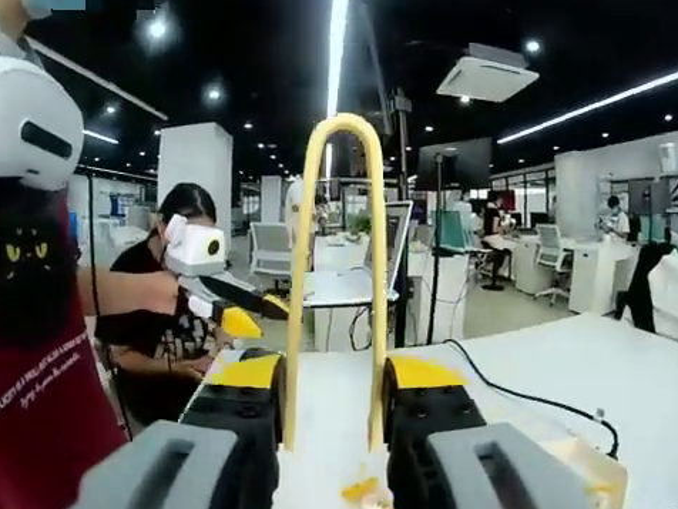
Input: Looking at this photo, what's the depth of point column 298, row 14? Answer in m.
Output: 2.11 m.
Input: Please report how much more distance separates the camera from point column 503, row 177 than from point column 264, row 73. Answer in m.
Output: 2.04 m.
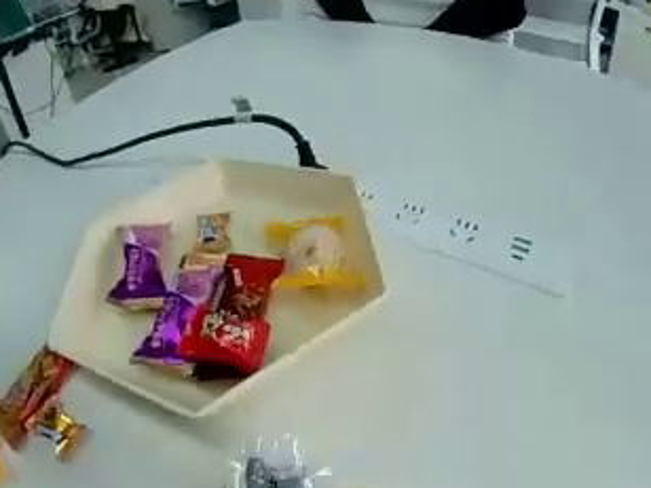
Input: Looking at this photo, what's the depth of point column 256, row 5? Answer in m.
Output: 2.94 m.
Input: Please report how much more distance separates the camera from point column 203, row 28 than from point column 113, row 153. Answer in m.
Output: 3.02 m.
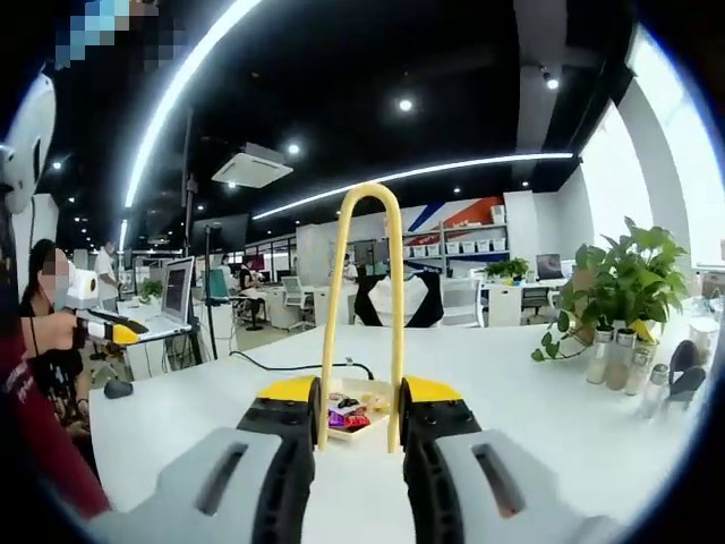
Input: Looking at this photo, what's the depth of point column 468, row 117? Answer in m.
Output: 2.33 m.
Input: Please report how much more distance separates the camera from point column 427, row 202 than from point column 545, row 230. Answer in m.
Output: 1.65 m.
